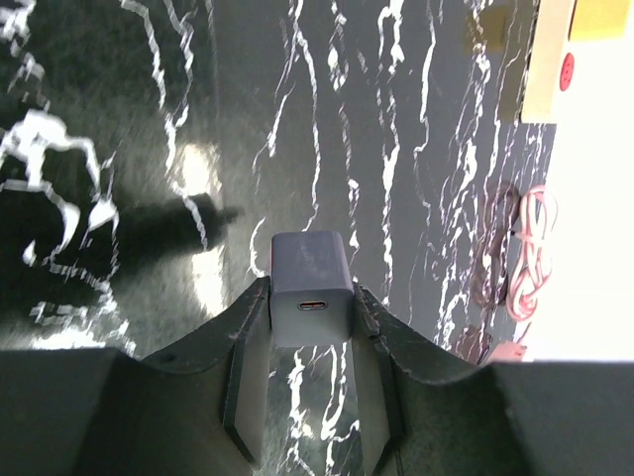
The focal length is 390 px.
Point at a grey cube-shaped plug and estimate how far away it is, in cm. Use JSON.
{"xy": [311, 299], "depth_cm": 12.6}
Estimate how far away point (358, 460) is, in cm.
7.4
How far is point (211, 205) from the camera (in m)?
0.164
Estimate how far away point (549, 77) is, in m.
0.376
